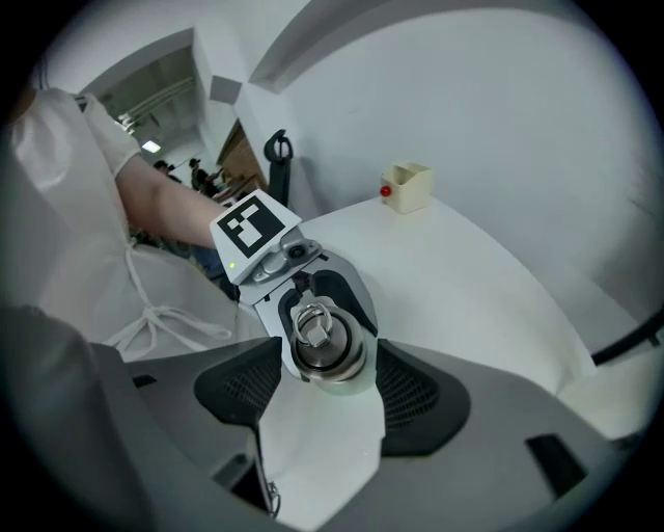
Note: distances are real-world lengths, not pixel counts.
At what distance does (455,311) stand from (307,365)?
0.239m

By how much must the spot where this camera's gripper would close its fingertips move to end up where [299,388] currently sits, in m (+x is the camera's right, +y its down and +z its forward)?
(-0.043, 0.132, 0.092)

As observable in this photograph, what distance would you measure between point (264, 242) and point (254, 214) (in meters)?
0.035

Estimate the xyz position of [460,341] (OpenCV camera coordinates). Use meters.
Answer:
(0.182, 0.108, 0.173)

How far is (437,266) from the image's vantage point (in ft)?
0.878

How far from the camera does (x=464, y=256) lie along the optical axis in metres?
0.259

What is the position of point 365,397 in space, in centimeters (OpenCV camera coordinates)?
(4.4, 17.5, 16.9)

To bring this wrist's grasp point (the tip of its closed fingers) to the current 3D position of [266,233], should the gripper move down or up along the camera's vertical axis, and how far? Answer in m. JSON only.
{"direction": "up", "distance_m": 0.086}

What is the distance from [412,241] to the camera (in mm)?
330

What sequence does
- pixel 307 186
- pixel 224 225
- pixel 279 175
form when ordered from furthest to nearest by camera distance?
pixel 307 186, pixel 279 175, pixel 224 225

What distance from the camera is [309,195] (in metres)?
1.256

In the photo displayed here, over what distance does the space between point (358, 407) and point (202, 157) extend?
6675 millimetres

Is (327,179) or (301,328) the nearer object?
(301,328)

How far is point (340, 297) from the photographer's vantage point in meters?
0.195

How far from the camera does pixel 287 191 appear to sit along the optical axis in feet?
2.278

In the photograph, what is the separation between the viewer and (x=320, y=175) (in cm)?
102.0

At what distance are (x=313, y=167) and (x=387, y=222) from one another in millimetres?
893

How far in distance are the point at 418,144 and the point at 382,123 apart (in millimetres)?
175

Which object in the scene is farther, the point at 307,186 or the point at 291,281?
the point at 307,186

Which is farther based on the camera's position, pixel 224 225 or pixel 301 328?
pixel 224 225

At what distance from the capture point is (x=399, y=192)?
0.363 m

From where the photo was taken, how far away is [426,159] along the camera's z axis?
1.524 ft

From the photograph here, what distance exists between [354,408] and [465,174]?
69.2 centimetres

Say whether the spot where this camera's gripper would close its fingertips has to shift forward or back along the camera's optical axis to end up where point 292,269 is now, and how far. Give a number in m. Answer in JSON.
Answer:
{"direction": "forward", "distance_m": 0.066}

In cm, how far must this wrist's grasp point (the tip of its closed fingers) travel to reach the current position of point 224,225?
14.7

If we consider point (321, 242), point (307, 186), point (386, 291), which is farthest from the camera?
point (307, 186)

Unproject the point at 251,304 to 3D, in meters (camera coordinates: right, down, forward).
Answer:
(-0.087, 0.042, 0.155)
